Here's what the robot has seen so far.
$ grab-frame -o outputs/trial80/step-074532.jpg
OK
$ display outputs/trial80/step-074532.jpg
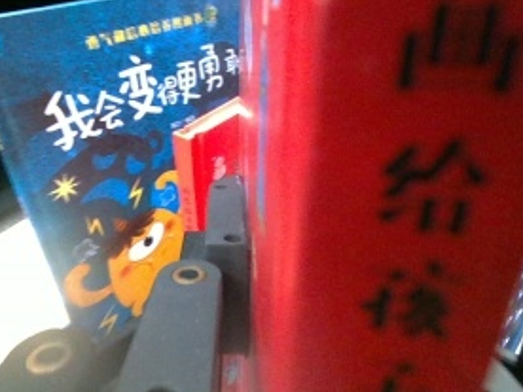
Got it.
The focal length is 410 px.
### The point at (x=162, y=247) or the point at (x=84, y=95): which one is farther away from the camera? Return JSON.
{"estimate": "point at (x=162, y=247)"}

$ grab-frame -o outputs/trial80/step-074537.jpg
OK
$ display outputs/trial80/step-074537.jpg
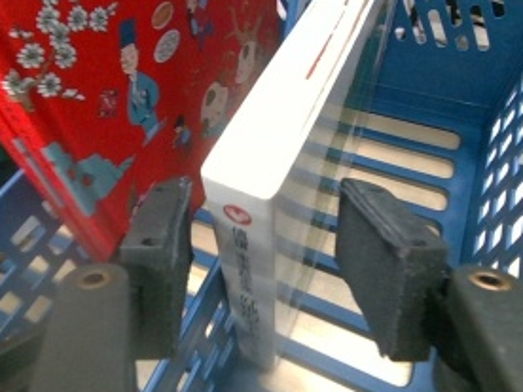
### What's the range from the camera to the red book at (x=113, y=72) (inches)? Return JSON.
{"estimate_in": 5.4}

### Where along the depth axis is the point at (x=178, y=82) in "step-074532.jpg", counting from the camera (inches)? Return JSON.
{"estimate_in": 11.3}

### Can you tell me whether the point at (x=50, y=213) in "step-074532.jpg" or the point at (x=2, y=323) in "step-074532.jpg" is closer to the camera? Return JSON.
{"estimate": "point at (x=50, y=213) in \"step-074532.jpg\""}

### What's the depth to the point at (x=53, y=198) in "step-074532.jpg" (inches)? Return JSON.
{"estimate_in": 9.4}

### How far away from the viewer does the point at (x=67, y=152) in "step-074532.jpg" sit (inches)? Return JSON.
{"estimate_in": 9.4}

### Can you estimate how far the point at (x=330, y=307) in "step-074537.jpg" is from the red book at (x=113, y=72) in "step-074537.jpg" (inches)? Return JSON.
{"estimate_in": 5.6}

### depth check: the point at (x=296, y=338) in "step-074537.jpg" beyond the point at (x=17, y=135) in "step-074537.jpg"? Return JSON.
{"estimate": true}

